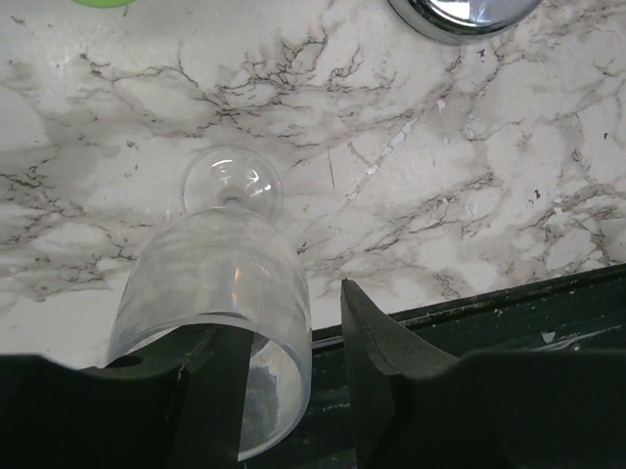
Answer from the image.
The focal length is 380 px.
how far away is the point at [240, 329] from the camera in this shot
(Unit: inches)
4.4 inches

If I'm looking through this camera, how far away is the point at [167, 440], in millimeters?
62 millimeters

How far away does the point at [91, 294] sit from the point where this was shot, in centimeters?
26.8 centimeters

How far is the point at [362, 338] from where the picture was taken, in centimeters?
8.8 centimeters

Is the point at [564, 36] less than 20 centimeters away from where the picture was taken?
No

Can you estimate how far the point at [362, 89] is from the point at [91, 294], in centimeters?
23.9 centimeters

